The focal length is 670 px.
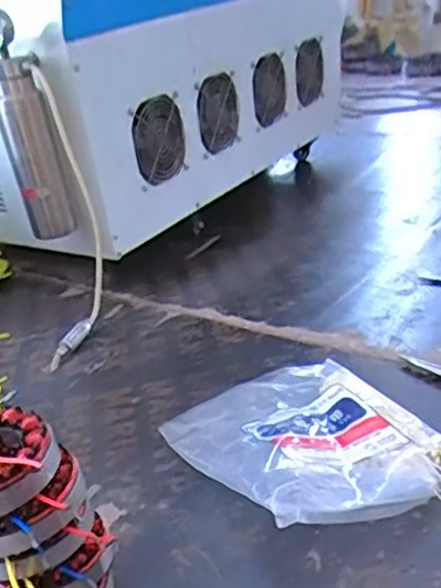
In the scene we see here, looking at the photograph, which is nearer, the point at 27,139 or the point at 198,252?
the point at 27,139

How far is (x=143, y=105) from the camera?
0.977 meters

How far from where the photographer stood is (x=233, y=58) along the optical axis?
1.139m

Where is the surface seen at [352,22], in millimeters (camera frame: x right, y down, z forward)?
(477, -953, 2593)

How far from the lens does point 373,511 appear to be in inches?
18.83

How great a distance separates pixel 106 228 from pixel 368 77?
130.8cm

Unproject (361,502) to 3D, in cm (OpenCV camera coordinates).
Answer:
(10.5, 15.5, 47.5)

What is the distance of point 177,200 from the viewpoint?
1.057 metres

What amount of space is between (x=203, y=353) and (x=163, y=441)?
6.74 inches

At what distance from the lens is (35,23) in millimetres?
898

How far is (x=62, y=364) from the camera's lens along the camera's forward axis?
2.656ft

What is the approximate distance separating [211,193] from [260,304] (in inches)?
11.99

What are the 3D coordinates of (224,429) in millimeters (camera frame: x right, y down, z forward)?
(4, 131, 629)

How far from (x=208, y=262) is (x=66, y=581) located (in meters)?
0.664

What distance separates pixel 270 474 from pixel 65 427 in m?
0.274

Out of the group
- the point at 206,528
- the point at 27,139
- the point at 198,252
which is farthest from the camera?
the point at 198,252

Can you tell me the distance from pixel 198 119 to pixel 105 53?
22.1cm

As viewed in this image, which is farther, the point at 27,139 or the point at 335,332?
the point at 27,139

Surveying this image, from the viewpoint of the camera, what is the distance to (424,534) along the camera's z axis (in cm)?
48.9

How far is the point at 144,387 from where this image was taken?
744mm

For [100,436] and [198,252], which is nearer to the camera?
[100,436]

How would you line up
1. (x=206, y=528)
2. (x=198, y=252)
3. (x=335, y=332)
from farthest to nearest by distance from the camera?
(x=198, y=252)
(x=335, y=332)
(x=206, y=528)

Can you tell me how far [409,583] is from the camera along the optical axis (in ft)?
1.479
